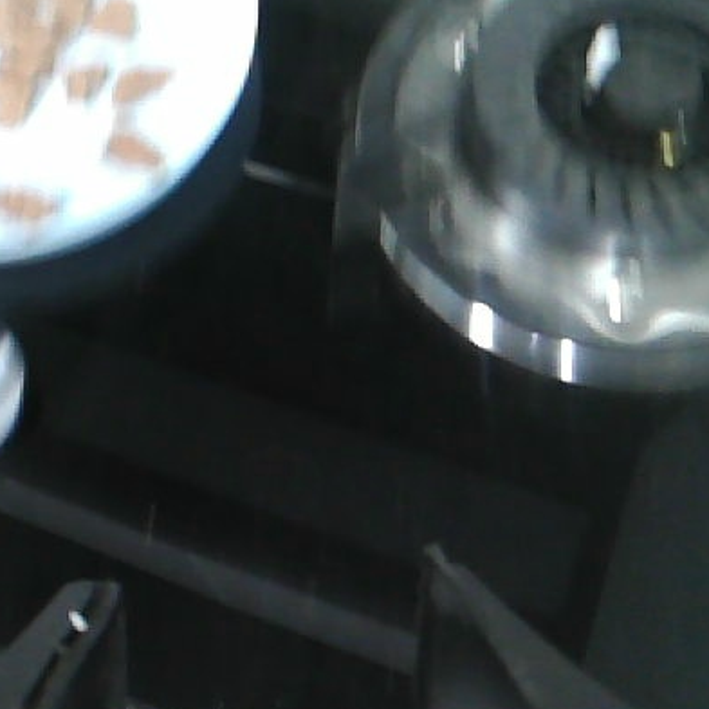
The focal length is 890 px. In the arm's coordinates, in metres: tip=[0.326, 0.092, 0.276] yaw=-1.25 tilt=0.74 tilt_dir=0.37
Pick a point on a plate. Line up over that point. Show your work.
Plate: pixel (195, 29)
Going straight down, the gripper lands at: (293, 705)
Error right in the image ≈ -0.029 m
Error up in the image ≈ 0.236 m
Image right, in the arm's axes = (cos(yaw), sin(yaw)) = (cos(-1.25), sin(-1.25)) = (0.315, -0.949)
Image up, in the arm's axes = (-sin(yaw), cos(yaw)) = (0.949, 0.315)
Move = error right · image right + error up · image up = -0.029 · (0.315, -0.949) + 0.236 · (0.949, 0.315) = (0.215, 0.102) m
Target = tip + move = (0.326, 0.092) + (0.215, 0.102) = (0.541, 0.194) m
Distance to move = √(0.215² + 0.102²) = 0.238 m
Lined up before moving (within 0.02 m)? 0.238 ≥ 0.02, so no
